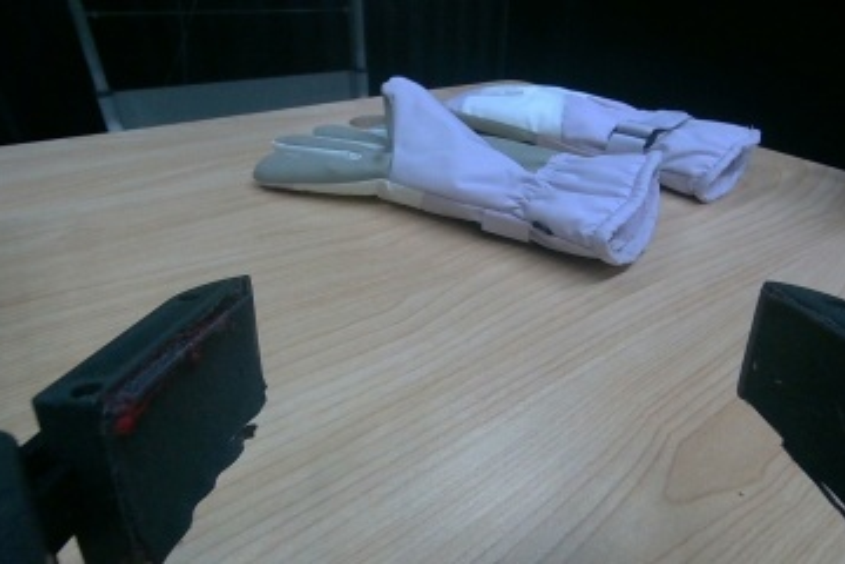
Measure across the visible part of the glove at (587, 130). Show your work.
True size ≈ 22.8 cm
Opposite edges: (455, 98), (742, 168)
Size in the image = sqrt((742 - 455)^2 + (168 - 98)^2) = 295 px
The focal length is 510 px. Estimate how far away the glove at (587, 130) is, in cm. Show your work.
Depth = focal length * true size / size in the image = 510 * 22.8 / 295 = 39.4 cm
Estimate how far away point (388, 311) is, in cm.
22.4
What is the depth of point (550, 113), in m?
0.387
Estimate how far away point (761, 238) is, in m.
0.291
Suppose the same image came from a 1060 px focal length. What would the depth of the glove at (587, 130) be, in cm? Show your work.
Depth = focal length * true size / size in the image = 1060 * 22.8 / 295 = 81.9 cm
